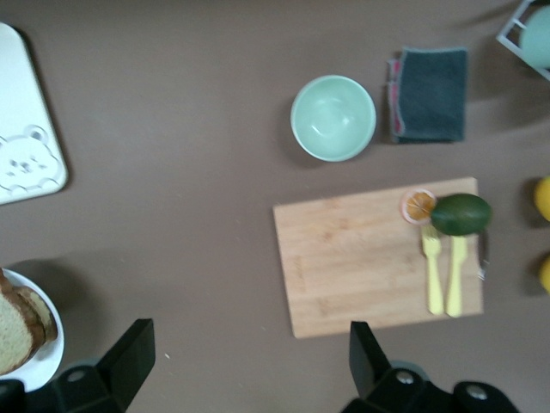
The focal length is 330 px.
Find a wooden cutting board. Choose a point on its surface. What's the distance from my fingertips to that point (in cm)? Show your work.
Where the fingertips would meet: at (255, 329), depth ≈ 16.4 cm
Wooden cutting board: at (354, 261), depth ≈ 55.9 cm
Forward = object depth − fingertip depth = 55.9 − 16.4 = 39.5 cm
Right of the fingertips ≈ 14.1 cm
Down from the fingertips ≈ 3.1 cm
Total distance = √(forward² + right² + down²) = √(39.5² + 14.1² + 3.1²) = 42.1 cm
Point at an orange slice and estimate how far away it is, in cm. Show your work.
Position in the image: (418, 201)
Edge pixels: (410, 223), (423, 189)
Size in pixels = √((423 − 410)² + (223 − 189)²) = 36 px
Actual size ≈ 5.8 cm
Distance = focal length × actual size ÷ size in pixels = 330 × 5.8 ÷ 36 = 53.2 cm
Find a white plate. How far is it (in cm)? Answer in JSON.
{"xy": [35, 373], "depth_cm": 55.7}
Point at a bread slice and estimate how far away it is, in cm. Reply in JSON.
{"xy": [21, 329], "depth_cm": 51.5}
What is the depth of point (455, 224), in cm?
48.8
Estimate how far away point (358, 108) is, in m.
0.50
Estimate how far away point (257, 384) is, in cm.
61.8
